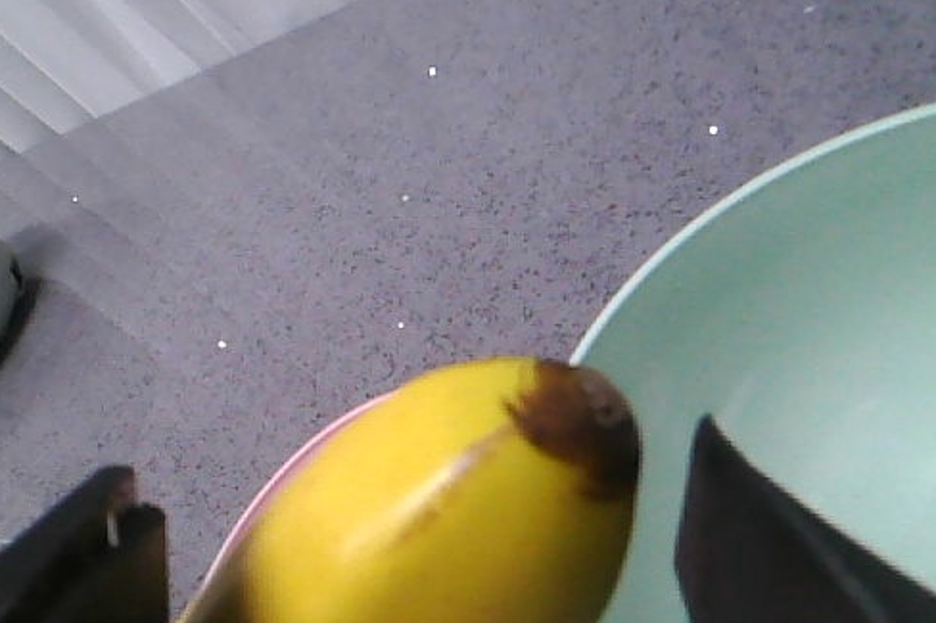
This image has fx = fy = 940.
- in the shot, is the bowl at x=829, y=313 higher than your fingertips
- yes
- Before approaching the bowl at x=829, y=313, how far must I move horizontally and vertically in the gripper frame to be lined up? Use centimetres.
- 11.6 cm to the right / 3.3 cm down
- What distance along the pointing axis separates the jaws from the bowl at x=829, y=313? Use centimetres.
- 14.7 cm
